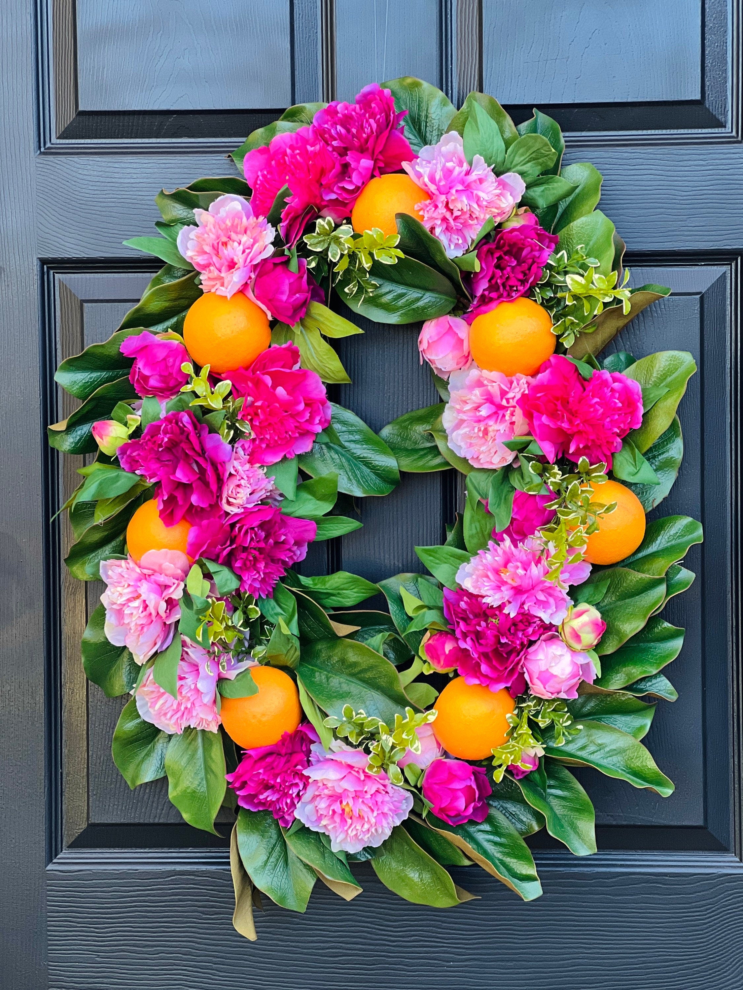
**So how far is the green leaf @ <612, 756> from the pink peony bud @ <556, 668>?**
11.0cm

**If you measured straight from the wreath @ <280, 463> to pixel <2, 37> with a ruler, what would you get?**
53.6cm

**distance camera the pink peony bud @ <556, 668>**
75.4cm

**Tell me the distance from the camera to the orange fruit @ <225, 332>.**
77.4cm

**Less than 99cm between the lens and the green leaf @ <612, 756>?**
yes

